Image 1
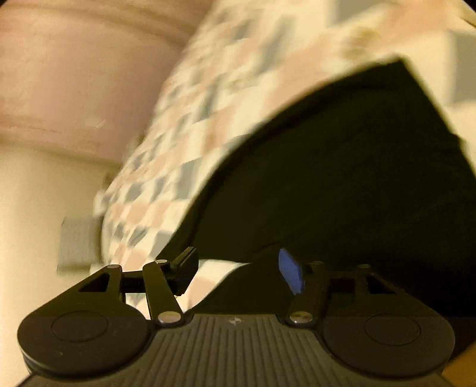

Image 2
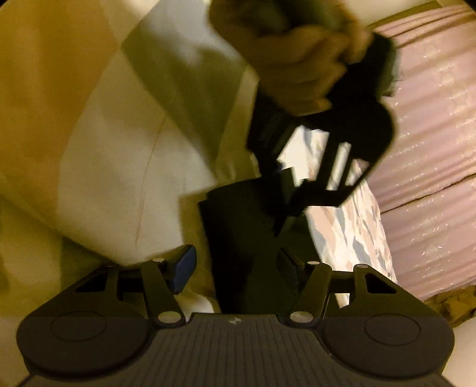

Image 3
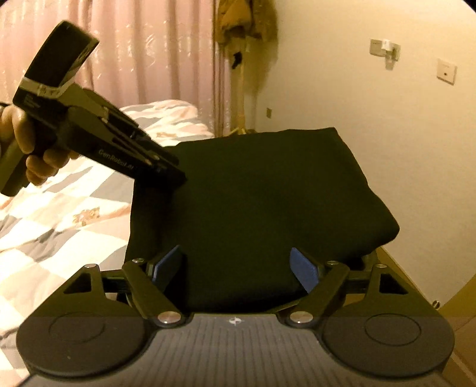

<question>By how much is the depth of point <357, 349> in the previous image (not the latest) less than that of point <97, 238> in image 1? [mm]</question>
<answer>1306mm</answer>
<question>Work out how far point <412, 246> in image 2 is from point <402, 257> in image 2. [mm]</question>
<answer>151mm</answer>
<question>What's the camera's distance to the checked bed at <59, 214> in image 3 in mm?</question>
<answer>446mm</answer>
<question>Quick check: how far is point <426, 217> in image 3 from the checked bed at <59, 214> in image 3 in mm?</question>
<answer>1417mm</answer>
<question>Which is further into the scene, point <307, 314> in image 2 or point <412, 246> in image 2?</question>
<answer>point <412, 246> in image 2</answer>
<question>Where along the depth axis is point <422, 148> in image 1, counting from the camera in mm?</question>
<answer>179mm</answer>
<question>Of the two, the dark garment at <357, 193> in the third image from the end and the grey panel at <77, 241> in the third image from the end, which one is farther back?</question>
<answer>the grey panel</answer>
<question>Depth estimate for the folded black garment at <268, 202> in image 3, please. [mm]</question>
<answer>176mm</answer>
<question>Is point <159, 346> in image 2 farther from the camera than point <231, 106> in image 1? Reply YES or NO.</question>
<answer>NO</answer>
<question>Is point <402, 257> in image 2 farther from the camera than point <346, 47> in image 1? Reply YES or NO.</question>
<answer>YES</answer>
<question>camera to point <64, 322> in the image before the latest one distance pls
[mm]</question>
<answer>42mm</answer>
